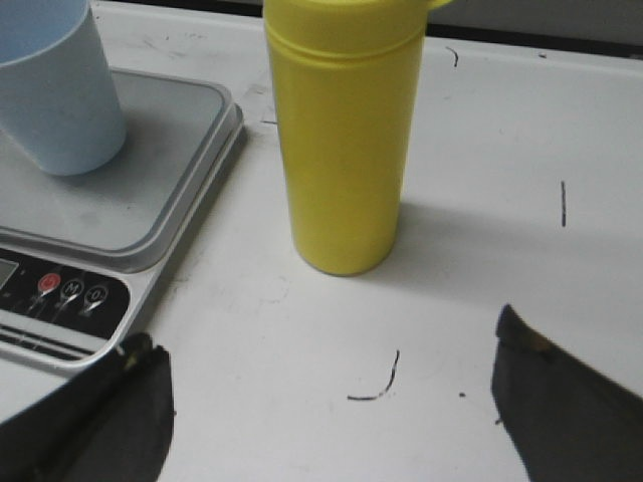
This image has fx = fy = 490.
Tell the distance of the fingers tips to the scale @ 87,240. Report lengths in centimeters. No need to be exact. Number only. 20
